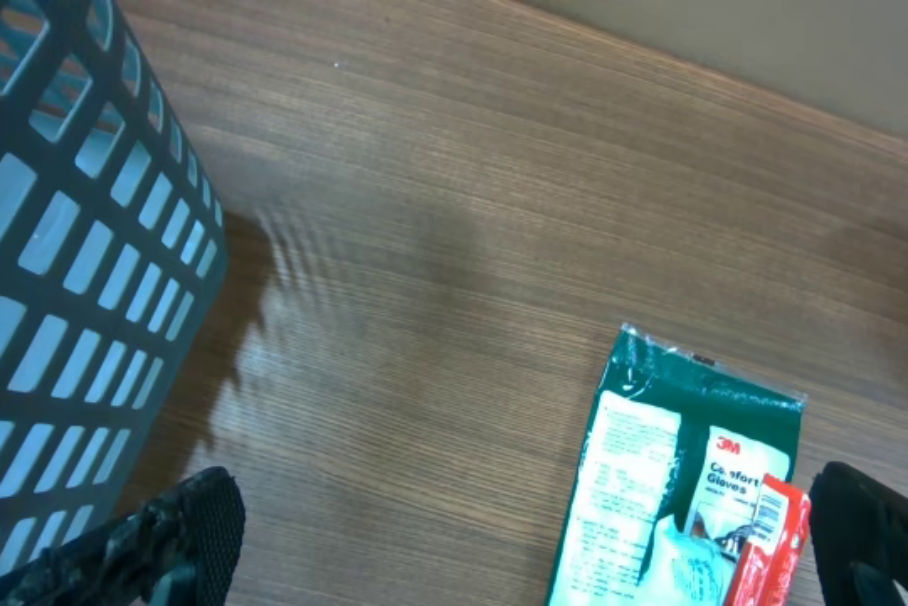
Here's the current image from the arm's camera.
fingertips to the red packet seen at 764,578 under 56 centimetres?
Yes.
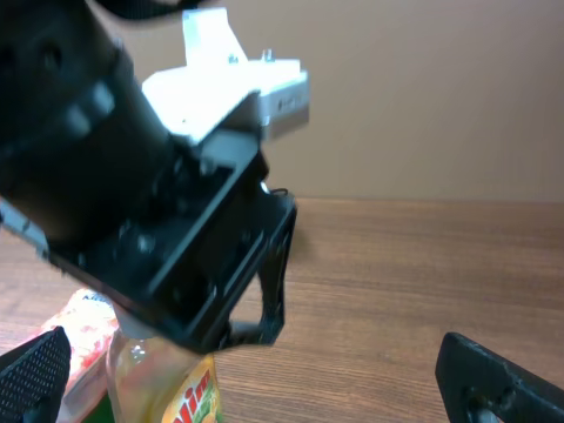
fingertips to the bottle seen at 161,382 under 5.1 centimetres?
No.
